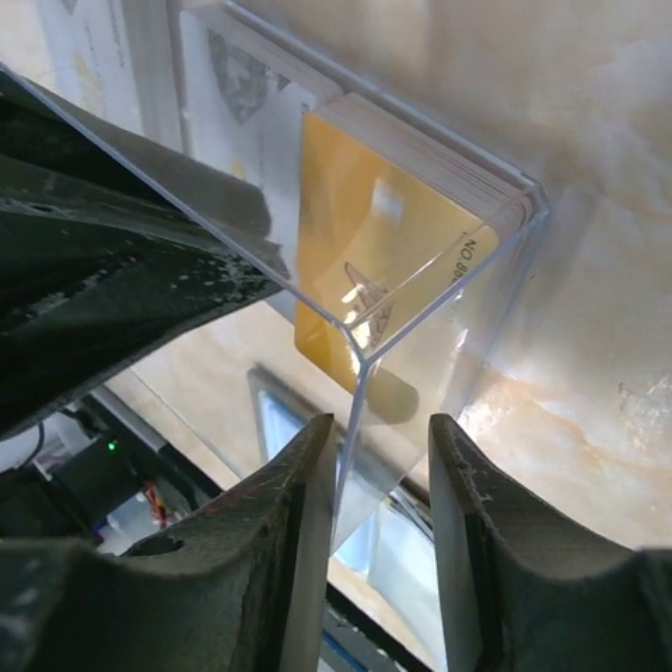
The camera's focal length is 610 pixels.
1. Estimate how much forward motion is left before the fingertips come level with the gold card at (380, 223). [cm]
about 3.0 centimeters
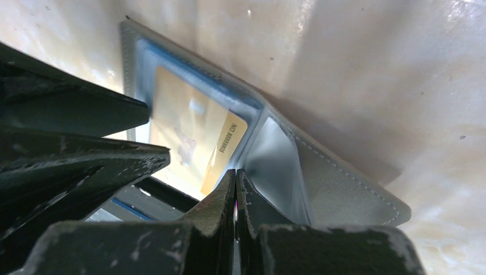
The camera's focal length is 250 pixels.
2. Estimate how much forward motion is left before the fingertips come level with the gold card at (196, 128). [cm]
about 1.3 centimeters
